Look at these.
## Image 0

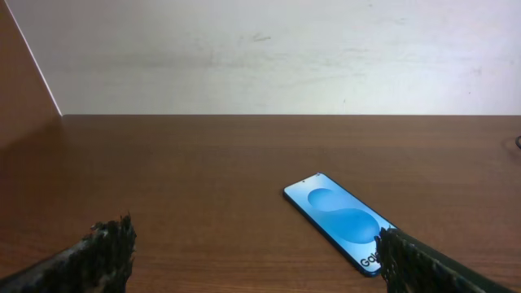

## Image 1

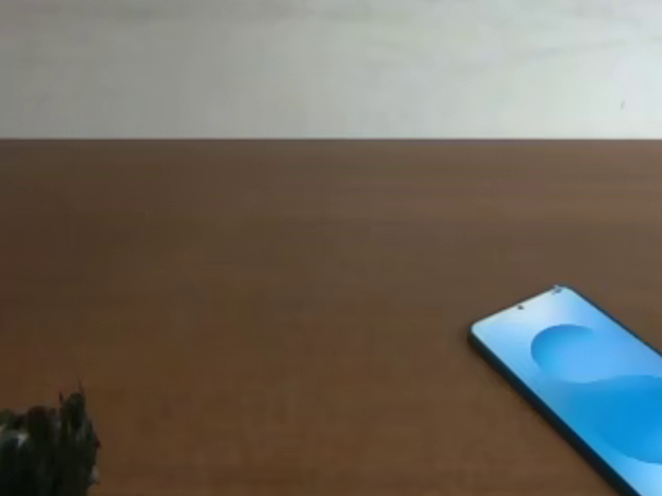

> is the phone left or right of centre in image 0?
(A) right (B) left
(A)
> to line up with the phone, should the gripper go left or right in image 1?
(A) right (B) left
(A)
